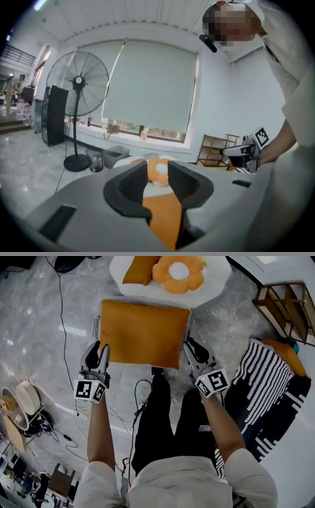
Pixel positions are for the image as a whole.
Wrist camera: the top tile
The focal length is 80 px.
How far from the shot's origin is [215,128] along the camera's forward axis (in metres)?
1.334

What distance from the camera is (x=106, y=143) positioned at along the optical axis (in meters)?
1.108

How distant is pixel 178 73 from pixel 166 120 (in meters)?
1.010

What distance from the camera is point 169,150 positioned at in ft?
4.049

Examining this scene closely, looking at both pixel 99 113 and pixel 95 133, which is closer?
pixel 95 133

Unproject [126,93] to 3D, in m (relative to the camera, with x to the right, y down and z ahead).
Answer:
(-0.579, -0.605, 1.294)

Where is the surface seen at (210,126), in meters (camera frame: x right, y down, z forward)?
(1.052, 0.007, 1.316)

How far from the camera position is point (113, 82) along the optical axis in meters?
1.240

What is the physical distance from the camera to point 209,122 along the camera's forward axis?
1.307 m

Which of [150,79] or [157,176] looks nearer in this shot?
[157,176]

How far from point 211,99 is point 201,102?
273 mm

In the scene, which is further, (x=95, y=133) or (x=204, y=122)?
(x=204, y=122)

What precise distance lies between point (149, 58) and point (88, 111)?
1527 mm

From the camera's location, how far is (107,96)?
4.117 feet

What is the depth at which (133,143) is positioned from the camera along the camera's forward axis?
1.161m

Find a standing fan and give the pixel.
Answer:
(78, 98)

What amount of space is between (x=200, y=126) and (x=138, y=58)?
185.7cm

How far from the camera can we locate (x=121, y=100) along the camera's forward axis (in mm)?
1295
